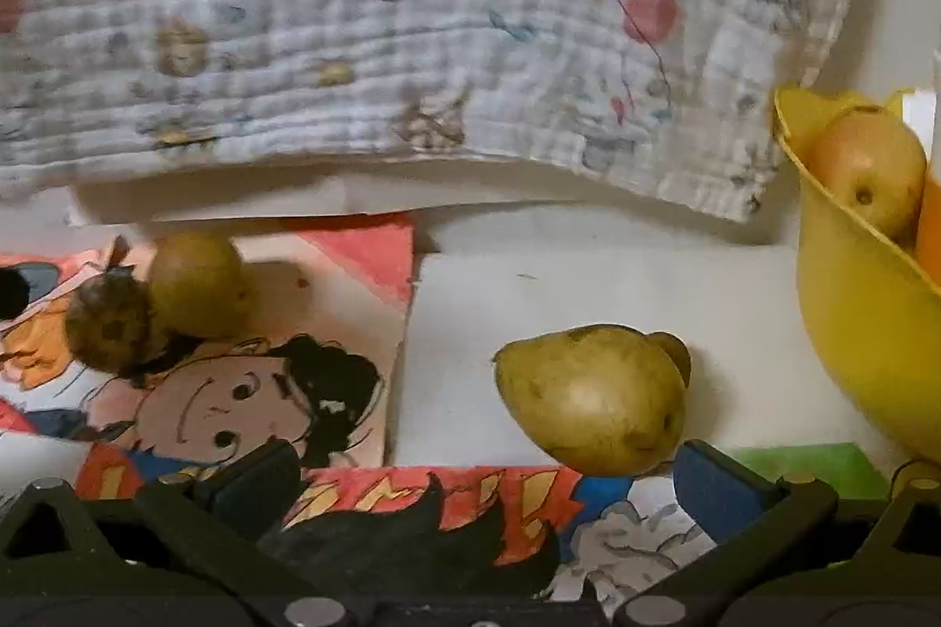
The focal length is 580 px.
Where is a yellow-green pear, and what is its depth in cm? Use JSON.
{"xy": [592, 396], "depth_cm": 17.7}
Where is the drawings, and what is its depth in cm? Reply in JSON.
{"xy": [231, 392], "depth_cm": 24.9}
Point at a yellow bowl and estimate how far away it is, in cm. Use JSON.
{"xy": [890, 384], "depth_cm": 17.5}
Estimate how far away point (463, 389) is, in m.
0.25
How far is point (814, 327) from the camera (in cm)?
22.0
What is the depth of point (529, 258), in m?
0.31
